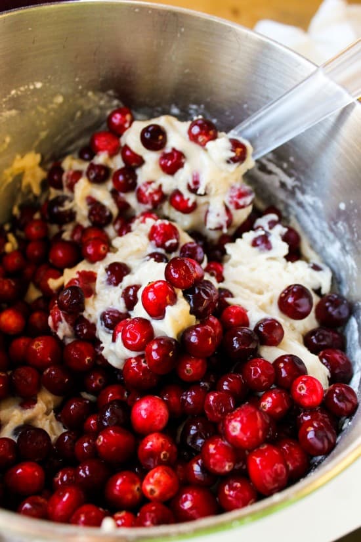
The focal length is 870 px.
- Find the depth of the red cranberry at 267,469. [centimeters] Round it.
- The camera is 34 cm from the red cranberry at 267,469.
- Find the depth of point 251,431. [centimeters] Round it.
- The camera is 35 cm from point 251,431.
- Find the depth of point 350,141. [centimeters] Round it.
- The camera is 43 cm from point 350,141.
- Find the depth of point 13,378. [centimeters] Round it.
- The camera is 40 cm from point 13,378.
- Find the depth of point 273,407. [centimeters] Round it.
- The camera is 37 cm from point 273,407.
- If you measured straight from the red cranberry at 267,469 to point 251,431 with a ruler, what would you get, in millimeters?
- My estimate is 16 mm.
